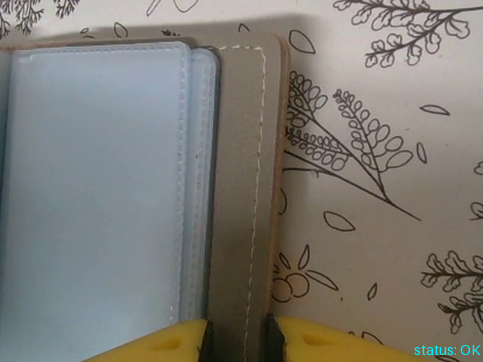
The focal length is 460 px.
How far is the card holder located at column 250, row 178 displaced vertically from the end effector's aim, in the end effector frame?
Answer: 3.2cm up
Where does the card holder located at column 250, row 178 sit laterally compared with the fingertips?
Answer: 0.2cm to the right
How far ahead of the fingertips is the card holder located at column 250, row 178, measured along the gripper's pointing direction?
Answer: around 1.0cm
